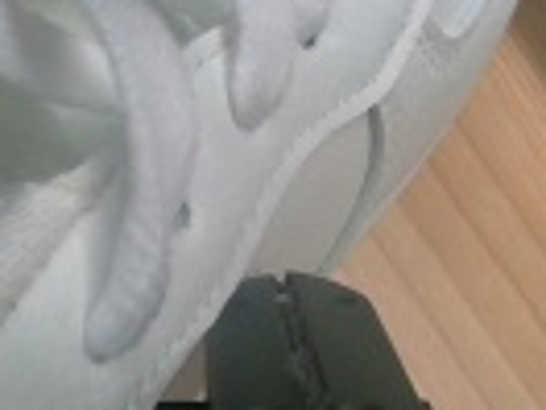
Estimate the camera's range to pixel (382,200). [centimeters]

15.8 cm.

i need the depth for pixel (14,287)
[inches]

3.4 in.

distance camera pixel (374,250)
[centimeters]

18.2 cm.

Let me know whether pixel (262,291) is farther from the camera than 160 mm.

Nope.

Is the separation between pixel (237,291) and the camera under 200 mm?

Yep.

